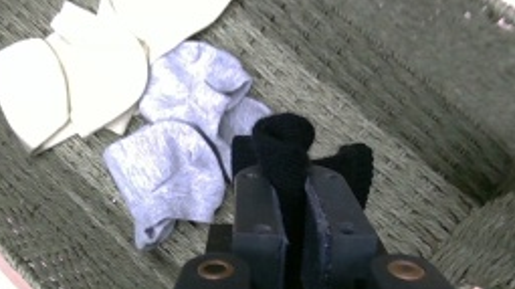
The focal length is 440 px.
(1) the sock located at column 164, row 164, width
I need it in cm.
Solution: 7.1 cm
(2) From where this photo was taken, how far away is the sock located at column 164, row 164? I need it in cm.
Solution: 28.7 cm
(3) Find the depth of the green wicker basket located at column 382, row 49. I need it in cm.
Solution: 29.3 cm
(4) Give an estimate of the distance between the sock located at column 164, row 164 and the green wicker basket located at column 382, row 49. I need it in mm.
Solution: 164 mm
